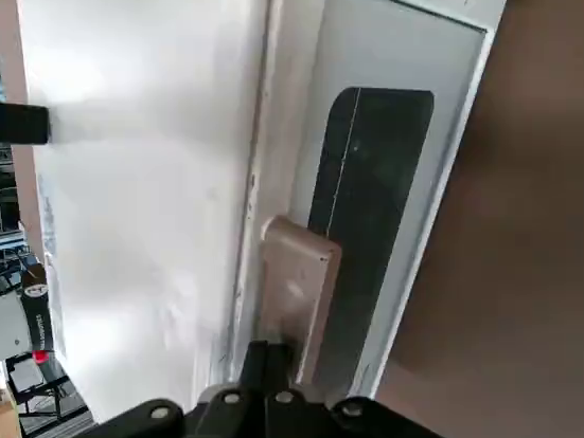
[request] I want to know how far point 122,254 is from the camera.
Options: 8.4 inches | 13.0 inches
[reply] 8.4 inches
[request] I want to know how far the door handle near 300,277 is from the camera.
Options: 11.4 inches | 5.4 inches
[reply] 5.4 inches
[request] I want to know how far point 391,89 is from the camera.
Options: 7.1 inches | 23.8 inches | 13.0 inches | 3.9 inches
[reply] 7.1 inches
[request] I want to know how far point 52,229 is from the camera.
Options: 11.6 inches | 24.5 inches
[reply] 11.6 inches
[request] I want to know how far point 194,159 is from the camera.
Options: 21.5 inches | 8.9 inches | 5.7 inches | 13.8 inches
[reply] 5.7 inches
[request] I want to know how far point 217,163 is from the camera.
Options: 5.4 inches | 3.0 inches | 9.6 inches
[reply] 5.4 inches
